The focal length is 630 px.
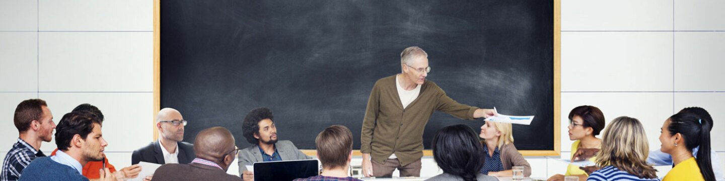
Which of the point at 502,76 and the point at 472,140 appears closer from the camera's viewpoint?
the point at 472,140

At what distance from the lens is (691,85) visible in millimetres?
5215

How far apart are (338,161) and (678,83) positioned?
12.2ft

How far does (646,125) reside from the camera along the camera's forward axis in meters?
5.24

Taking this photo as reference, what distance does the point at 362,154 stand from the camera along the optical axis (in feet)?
16.3

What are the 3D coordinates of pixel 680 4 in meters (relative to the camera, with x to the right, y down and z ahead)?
(2.61, -0.71, 5.19)

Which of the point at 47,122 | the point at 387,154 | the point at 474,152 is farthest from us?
the point at 387,154

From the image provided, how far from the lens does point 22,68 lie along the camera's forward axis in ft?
16.8

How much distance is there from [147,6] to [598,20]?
3.68 metres

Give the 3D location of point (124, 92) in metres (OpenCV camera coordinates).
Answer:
(-1.94, 0.01, 5.16)

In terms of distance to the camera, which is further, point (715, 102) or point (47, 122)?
point (715, 102)

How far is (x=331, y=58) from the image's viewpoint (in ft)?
16.9

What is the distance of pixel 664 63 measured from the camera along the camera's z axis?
520 centimetres

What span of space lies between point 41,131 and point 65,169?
0.94m

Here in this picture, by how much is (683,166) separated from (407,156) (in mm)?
1958

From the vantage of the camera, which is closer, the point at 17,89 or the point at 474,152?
the point at 474,152

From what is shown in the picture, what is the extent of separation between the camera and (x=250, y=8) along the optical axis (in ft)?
16.9

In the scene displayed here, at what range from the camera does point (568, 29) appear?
16.9 feet

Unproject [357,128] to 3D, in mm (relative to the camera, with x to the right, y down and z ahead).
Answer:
(-43, 315, 5168)

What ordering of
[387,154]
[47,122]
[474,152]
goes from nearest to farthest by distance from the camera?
[474,152] → [47,122] → [387,154]

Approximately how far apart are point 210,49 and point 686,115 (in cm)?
355

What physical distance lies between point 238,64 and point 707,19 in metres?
3.85

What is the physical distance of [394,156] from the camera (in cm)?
451
